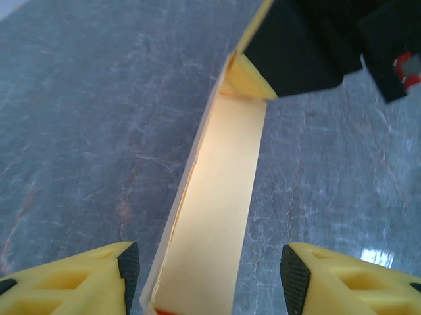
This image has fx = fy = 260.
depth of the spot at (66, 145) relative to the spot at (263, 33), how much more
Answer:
16 cm.
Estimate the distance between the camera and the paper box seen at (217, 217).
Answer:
14 cm.
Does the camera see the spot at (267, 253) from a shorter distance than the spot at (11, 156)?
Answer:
Yes.
